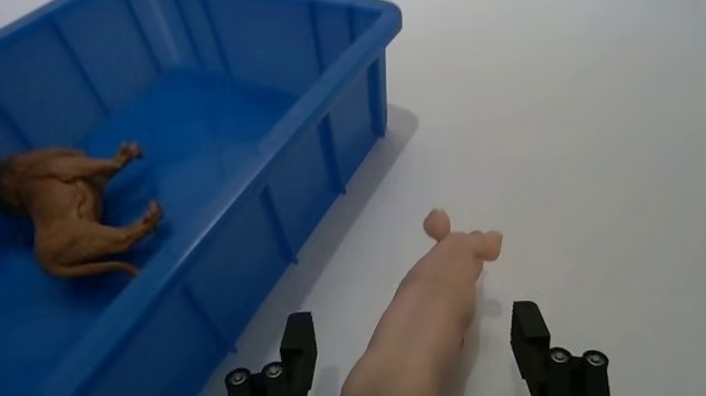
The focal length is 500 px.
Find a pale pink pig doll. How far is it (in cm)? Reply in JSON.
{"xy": [394, 384], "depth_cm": 14.2}
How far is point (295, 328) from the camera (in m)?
0.163
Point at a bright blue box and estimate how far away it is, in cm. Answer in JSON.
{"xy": [243, 79], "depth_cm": 31.5}
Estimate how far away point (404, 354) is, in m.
0.148
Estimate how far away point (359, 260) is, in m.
0.230
